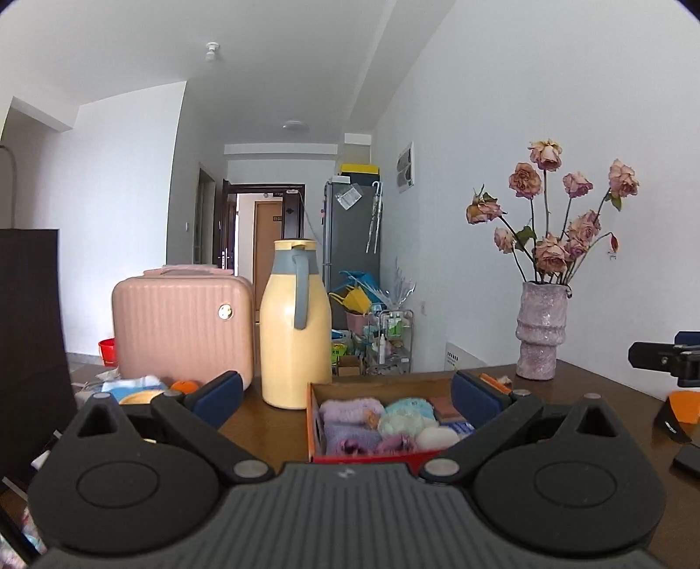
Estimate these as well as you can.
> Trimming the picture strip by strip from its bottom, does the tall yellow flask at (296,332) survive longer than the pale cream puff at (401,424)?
Yes
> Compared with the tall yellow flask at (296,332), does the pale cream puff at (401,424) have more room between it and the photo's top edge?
Yes
